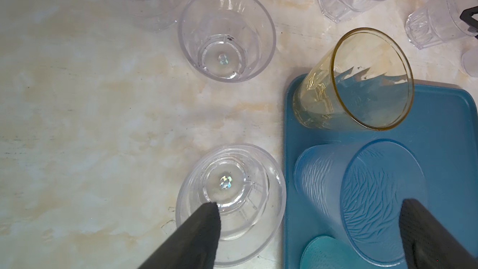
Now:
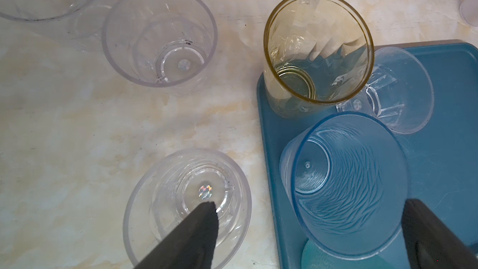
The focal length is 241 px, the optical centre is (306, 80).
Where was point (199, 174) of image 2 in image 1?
[221, 164]
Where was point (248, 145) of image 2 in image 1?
[269, 145]
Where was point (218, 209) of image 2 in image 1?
[234, 202]
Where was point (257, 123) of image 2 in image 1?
[279, 126]
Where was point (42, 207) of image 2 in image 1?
[71, 169]
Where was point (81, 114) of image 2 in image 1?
[121, 86]
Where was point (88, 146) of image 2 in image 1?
[123, 118]
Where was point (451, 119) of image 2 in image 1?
[442, 155]
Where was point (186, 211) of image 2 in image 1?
[206, 198]
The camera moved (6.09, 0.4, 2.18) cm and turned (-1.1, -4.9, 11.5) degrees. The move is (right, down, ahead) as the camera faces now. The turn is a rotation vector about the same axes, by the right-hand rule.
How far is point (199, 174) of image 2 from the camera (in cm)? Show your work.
Match in image 1: (221, 164)
Lens distortion: small, but non-square pixels can throw off triangulation
Depth by eye ~ 25.3 cm
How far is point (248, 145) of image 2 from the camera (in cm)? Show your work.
Match in image 1: (269, 145)
Lens distortion: small
With the camera's turn undone = (269, 145) rotated by (1.1, 4.9, -11.5) degrees = (303, 144)
Shift in x = 303 - 248 = 55 px
Pixels from centre = 303 - 306 = -3 px
Depth = (focal length * move right - pixels from centre * move ahead) / shift = (241 * 6.09 - (-3) * 2.18) / 55 = (1467.69 - (-6.54)) / 55 = 1474.23 / 55 = 26.8 cm
